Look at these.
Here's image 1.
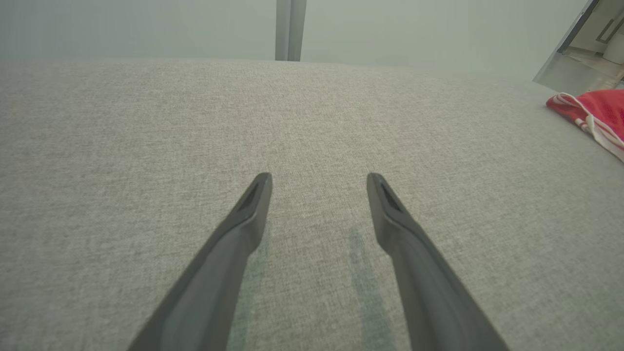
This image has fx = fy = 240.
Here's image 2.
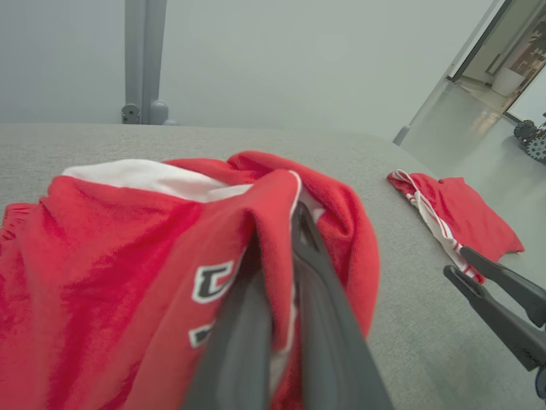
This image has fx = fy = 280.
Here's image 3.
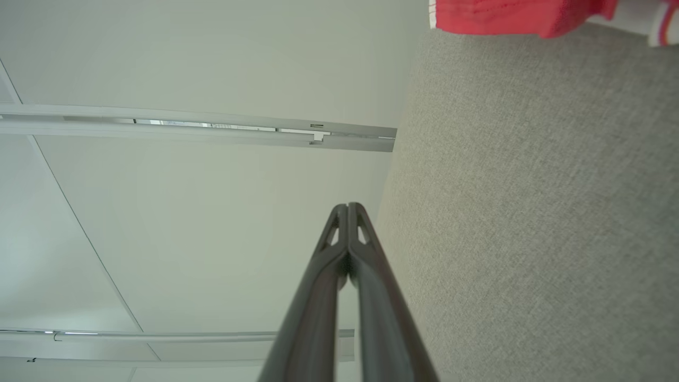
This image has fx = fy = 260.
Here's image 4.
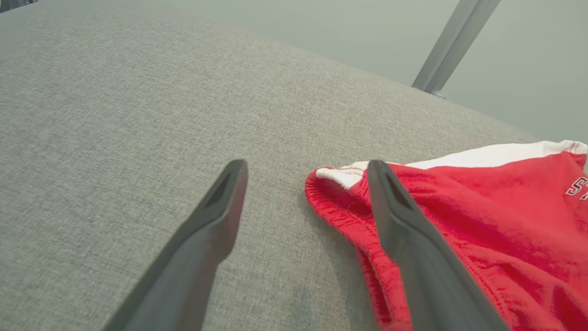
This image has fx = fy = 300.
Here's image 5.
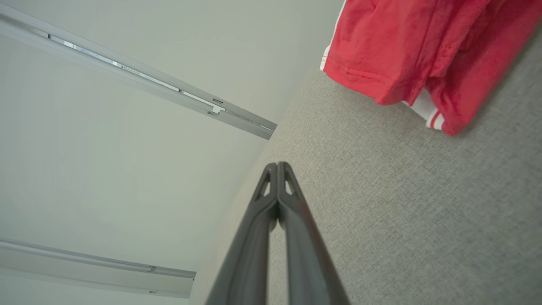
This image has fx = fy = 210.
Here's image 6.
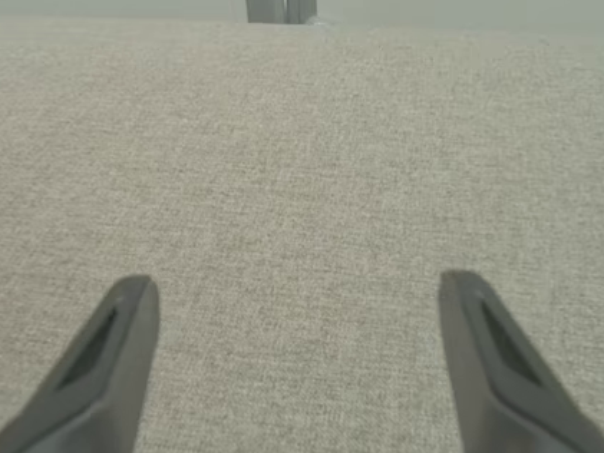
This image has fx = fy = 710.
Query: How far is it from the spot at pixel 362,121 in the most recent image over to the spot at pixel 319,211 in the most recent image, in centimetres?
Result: 6
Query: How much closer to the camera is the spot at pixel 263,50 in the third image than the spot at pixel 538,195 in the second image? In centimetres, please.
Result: 129
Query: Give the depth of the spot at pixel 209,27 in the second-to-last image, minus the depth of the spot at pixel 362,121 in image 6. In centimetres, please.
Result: 25
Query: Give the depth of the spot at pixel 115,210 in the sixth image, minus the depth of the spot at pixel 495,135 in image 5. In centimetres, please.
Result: 12
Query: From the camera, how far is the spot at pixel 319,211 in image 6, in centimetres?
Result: 24
